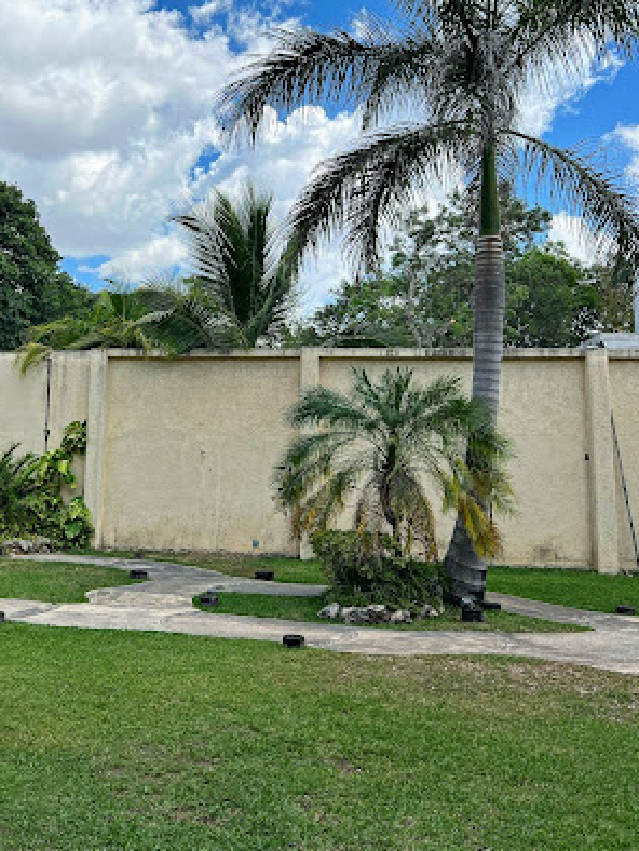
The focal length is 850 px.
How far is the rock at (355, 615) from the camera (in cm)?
729.7
